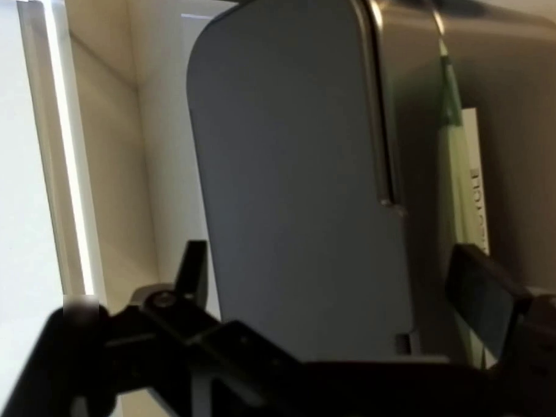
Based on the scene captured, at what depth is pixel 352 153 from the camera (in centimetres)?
17.9

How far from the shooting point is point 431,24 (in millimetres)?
191

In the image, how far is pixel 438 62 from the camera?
0.632ft

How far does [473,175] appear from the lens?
21.1 centimetres

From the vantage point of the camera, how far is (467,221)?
7.91 inches

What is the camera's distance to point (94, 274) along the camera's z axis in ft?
2.524

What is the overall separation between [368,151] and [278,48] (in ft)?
0.202

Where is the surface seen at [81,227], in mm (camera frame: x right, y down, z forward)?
(-347, 34, 764)

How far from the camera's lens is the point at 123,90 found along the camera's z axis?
735 millimetres

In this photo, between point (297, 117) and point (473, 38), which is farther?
point (473, 38)

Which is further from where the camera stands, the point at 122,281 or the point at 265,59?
the point at 122,281

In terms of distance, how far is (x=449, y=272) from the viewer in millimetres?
165

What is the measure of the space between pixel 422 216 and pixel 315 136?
0.175 ft

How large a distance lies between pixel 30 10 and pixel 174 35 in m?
0.262

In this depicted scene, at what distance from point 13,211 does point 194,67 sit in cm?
63.0

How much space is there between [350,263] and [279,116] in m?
0.072

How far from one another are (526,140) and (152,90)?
0.600 metres

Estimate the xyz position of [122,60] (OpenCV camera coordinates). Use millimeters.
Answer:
(-258, -246, 727)

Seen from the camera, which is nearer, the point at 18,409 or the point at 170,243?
the point at 18,409

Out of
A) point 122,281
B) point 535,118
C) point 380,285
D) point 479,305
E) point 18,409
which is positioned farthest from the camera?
point 122,281

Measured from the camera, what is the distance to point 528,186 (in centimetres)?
25.6

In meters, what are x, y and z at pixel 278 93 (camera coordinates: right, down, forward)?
(0.000, -0.051, 0.199)

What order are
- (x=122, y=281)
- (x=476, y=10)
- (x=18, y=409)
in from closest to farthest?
(x=18, y=409)
(x=476, y=10)
(x=122, y=281)
